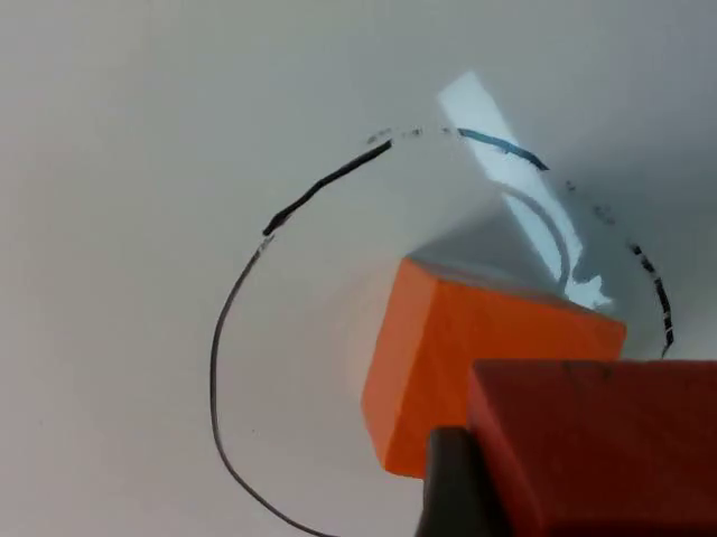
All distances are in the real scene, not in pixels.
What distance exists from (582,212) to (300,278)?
8.9cm

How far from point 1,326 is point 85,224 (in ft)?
0.129

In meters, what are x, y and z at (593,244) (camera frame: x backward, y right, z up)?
(-0.216, 0.072, 0.012)

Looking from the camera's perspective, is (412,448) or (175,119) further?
(175,119)

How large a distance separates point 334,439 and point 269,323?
0.139 ft

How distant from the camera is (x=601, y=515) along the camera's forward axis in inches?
3.15

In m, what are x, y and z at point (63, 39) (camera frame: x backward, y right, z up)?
(-0.194, -0.084, 0.068)

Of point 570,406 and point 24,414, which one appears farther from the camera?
point 24,414

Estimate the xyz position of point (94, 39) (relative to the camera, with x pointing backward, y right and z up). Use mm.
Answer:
(-195, -75, 68)

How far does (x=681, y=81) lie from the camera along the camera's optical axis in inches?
8.36

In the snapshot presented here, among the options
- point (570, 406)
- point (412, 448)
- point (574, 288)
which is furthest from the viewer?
point (574, 288)

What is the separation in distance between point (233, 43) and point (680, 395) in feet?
0.499

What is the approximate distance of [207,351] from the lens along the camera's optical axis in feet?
0.681

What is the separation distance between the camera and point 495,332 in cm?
16.1

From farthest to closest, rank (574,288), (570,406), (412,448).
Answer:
(574,288)
(412,448)
(570,406)

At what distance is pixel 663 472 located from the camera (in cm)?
8.7

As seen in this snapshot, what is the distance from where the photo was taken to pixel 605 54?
20.9 cm

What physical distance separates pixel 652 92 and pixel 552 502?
0.168 metres

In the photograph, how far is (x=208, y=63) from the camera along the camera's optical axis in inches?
7.79

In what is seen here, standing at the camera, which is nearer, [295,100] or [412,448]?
[412,448]

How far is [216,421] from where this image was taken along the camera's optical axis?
0.694 feet

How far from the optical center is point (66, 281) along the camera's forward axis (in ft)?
0.664

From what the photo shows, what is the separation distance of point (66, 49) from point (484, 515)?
175 mm
